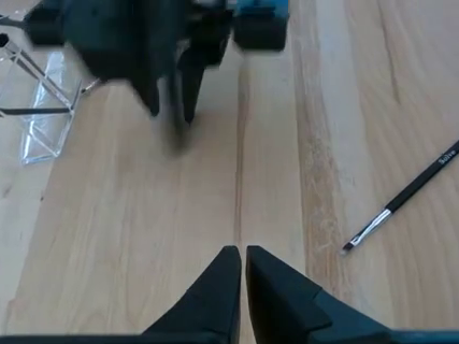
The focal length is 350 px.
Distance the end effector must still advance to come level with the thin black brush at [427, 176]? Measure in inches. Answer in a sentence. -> For the fingertips to be even with the thin black brush at [427, 176], the arm must advance 4.2 inches.
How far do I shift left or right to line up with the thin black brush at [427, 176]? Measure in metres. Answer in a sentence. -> Compared with the fingertips, the thin black brush at [427, 176] sits off to the side by 0.126 metres to the right.
